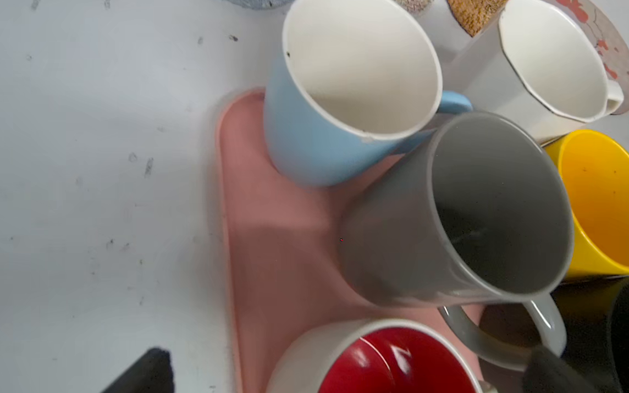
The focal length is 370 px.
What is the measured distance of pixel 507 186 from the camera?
0.195m

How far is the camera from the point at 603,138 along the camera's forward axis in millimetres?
214

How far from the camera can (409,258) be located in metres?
0.169

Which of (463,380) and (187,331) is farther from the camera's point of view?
(187,331)

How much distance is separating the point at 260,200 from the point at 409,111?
0.109 m

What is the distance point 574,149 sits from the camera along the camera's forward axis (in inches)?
8.83

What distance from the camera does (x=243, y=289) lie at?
227 mm

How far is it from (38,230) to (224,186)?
0.094 m

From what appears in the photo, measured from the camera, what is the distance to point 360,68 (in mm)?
223

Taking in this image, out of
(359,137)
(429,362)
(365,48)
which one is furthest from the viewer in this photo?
(365,48)

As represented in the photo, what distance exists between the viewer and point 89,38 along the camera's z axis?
244 millimetres

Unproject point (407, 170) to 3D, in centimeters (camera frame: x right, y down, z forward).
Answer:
(4.3, -1.2, 16.6)

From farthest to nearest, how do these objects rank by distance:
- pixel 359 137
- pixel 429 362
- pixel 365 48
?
pixel 365 48
pixel 429 362
pixel 359 137

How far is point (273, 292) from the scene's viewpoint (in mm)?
232

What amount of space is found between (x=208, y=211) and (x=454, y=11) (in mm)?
303

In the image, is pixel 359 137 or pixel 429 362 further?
pixel 429 362

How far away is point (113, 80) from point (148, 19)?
52mm

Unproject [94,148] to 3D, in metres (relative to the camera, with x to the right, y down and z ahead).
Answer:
(-0.127, -0.028, 0.227)

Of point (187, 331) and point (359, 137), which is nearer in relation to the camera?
point (359, 137)

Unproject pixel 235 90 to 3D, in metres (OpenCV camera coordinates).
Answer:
(-0.055, -0.071, 0.263)

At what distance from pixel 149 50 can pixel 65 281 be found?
0.141 m

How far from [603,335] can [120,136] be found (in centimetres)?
28.1

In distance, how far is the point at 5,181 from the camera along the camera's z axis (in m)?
0.211
